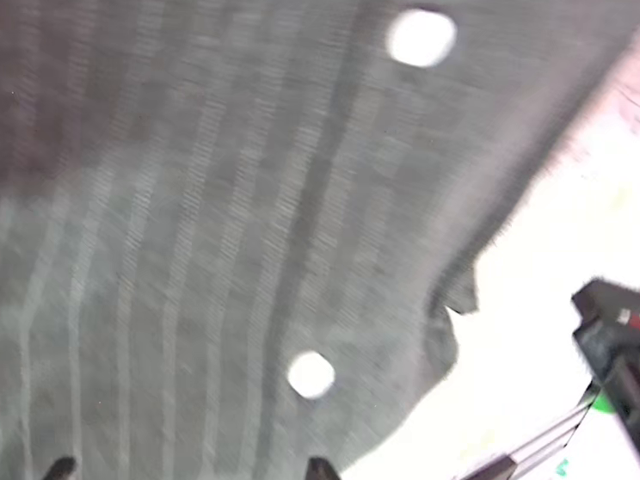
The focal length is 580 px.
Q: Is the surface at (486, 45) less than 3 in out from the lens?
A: no
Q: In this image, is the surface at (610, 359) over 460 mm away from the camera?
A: no
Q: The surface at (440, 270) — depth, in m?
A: 0.206
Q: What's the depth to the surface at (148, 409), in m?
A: 0.148
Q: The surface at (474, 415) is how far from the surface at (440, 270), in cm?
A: 30.0
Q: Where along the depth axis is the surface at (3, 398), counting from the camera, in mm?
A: 120
